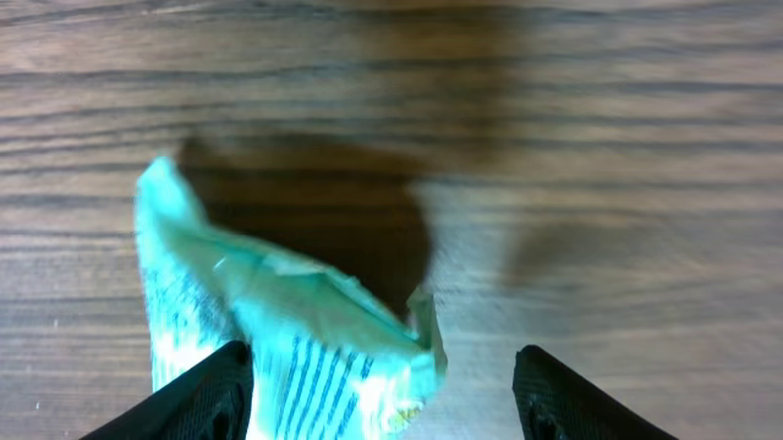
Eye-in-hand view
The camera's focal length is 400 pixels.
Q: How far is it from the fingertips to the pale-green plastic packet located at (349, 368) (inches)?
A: 0.4 inches
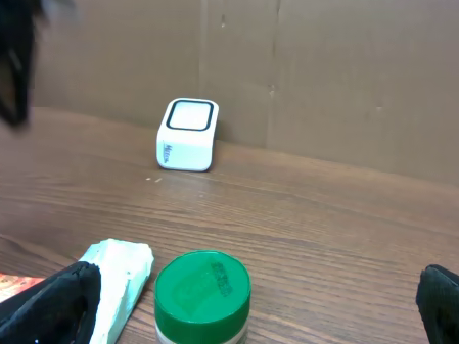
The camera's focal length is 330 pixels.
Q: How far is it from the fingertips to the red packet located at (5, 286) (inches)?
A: 11.7 inches
